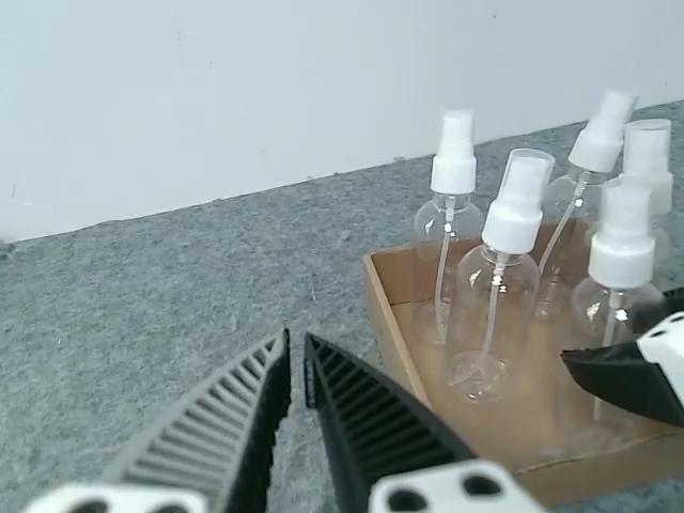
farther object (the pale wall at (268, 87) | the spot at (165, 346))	the pale wall at (268, 87)
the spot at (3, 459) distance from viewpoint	33cm
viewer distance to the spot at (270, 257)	48cm
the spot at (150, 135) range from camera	54cm
